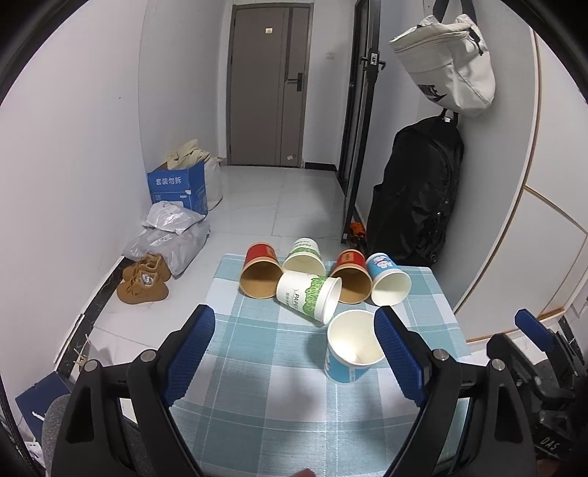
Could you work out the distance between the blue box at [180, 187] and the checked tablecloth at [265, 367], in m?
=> Approximately 1.123 m.
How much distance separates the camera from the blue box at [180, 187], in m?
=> Approximately 1.089 m.
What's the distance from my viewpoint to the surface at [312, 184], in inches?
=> Approximately 78.5 in.
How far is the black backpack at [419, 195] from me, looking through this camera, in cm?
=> Approximately 45.0 cm.
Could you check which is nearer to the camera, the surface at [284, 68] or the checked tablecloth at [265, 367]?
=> The checked tablecloth at [265, 367].
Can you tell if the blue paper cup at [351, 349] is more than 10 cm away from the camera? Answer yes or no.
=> Yes.
